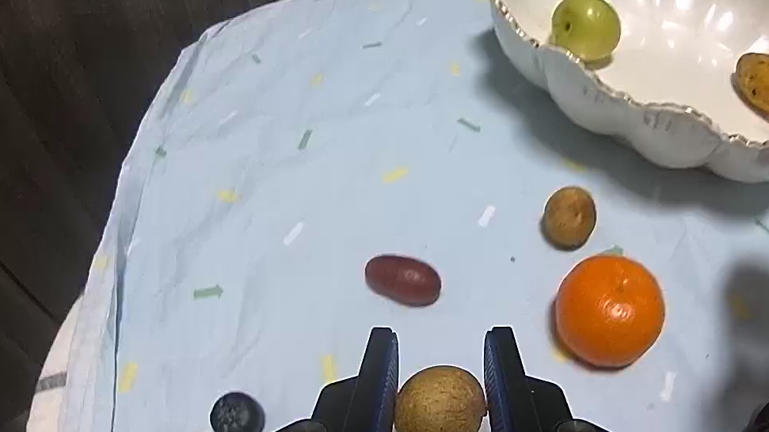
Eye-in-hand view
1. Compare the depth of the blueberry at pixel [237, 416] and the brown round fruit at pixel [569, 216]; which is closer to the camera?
blueberry
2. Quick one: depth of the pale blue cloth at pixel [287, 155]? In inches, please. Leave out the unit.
10.7
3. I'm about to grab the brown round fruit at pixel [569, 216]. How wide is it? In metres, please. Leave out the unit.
0.026
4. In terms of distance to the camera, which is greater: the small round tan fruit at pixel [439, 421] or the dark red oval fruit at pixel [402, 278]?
dark red oval fruit
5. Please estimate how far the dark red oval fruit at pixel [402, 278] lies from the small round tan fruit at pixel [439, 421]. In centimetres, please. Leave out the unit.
10.3
